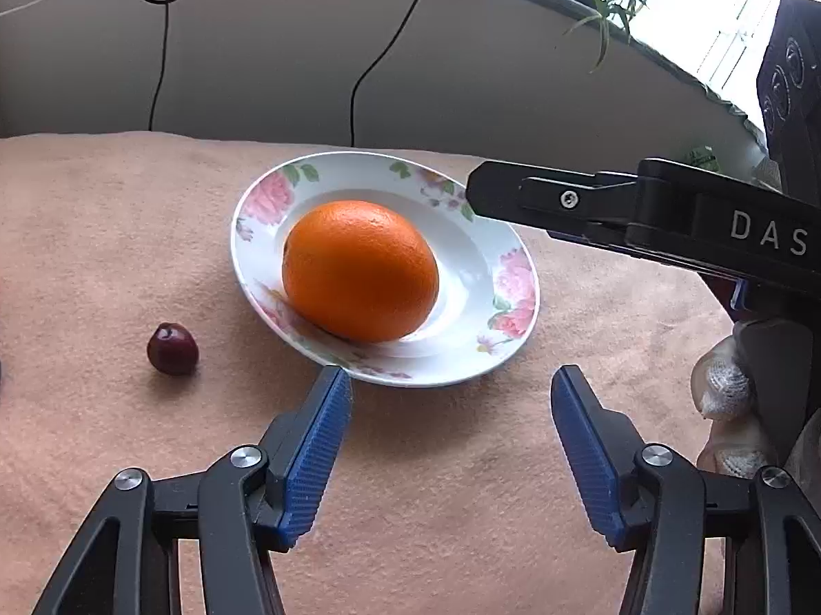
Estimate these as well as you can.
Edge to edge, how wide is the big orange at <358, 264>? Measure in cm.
I'd say 7.5 cm.
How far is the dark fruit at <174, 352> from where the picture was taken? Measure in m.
Roughly 0.154 m.
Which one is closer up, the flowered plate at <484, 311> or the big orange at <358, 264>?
It's the big orange.
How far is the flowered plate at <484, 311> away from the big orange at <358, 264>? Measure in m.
The distance is about 0.094 m.
